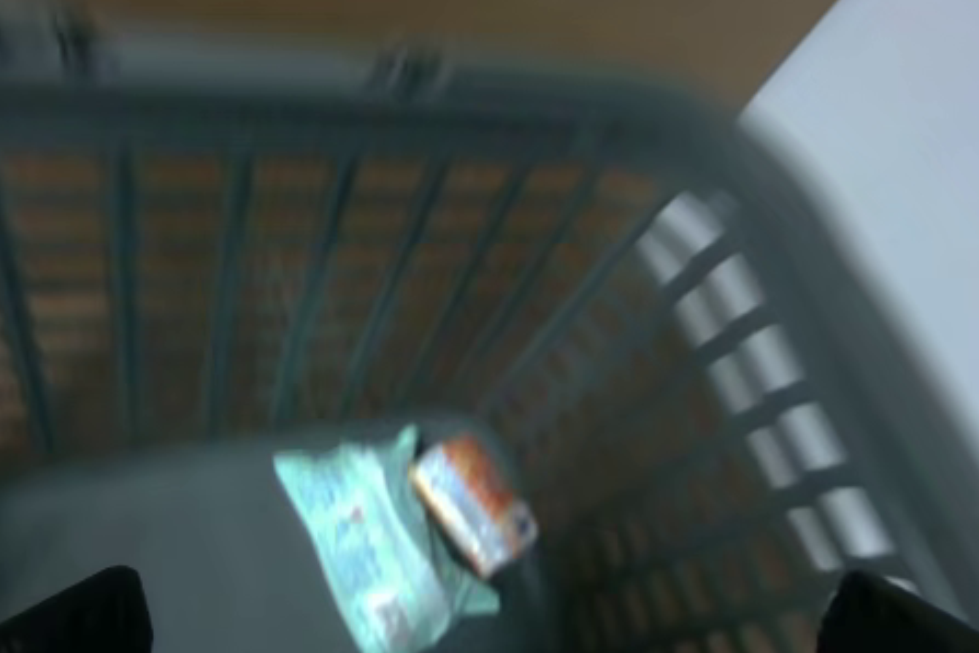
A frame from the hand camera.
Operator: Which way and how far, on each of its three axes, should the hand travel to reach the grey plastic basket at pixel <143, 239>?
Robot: Move the gripper 11cm left, 0cm up and 16cm forward.
